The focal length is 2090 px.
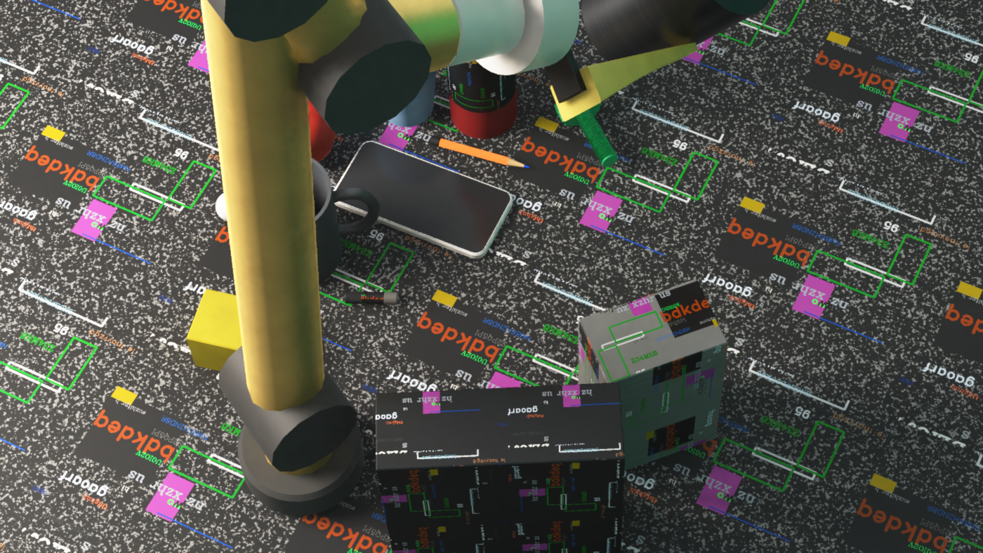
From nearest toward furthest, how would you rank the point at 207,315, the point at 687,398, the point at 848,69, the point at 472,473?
the point at 472,473, the point at 687,398, the point at 207,315, the point at 848,69

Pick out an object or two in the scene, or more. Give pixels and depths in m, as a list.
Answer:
- pencil (474,151): 1.830 m
- box (502,469): 1.475 m

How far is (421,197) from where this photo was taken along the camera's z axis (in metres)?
1.807

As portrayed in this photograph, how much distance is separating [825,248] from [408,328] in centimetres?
36.1

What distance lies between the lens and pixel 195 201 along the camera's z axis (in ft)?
5.983

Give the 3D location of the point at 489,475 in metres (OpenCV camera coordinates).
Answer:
(-0.001, 0.141, 1.482)

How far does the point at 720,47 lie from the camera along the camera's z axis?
6.191 ft

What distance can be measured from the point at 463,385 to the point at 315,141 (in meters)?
0.254

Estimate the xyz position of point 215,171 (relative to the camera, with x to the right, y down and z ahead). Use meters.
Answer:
(-0.243, -0.092, 1.839)

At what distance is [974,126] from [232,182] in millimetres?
780

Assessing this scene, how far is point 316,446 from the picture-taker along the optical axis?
159.0 cm

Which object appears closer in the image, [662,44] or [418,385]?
[662,44]

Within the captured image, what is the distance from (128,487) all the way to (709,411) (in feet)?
1.543

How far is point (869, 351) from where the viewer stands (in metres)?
1.724

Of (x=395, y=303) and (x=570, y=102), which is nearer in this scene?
(x=570, y=102)

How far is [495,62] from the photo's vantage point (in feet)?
4.475

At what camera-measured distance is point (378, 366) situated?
1734 mm

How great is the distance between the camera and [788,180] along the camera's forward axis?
1.812 m
